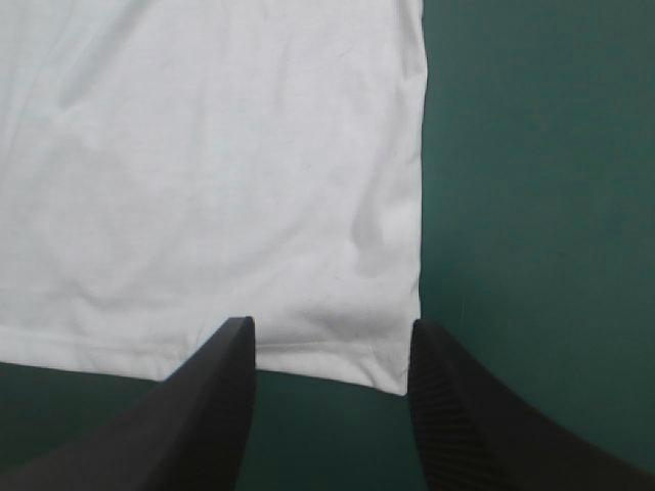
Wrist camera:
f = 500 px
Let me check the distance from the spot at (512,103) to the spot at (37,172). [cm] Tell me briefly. About 28.5 centimeters, straight-line.
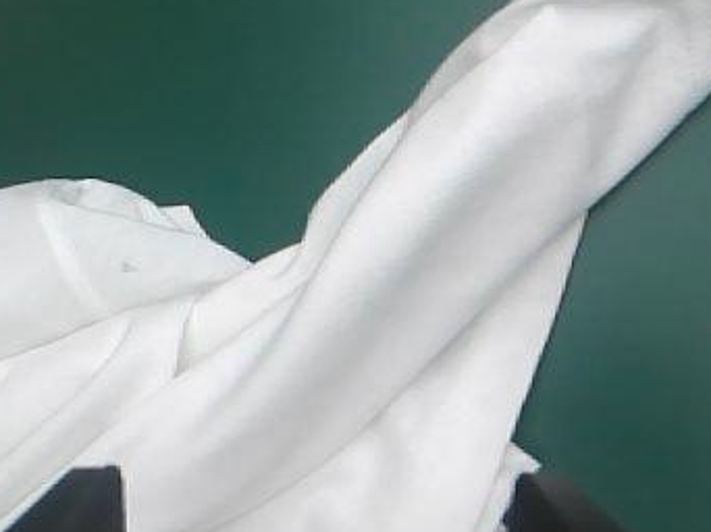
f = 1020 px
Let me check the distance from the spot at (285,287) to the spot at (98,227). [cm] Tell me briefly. About 6.8 centimeters, straight-line.
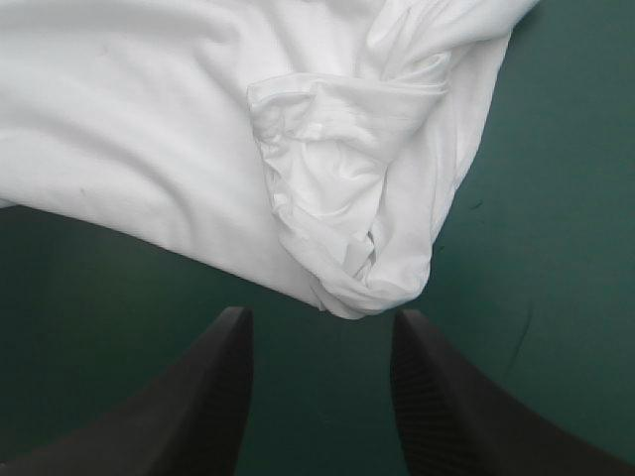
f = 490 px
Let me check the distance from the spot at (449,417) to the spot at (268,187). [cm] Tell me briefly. About 21.9 centimeters, straight-line.
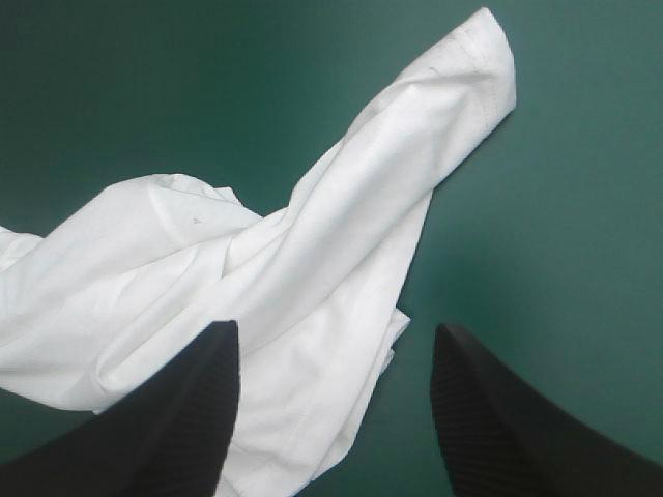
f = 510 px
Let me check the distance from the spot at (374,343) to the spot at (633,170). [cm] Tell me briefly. About 16.9 centimeters, straight-line.
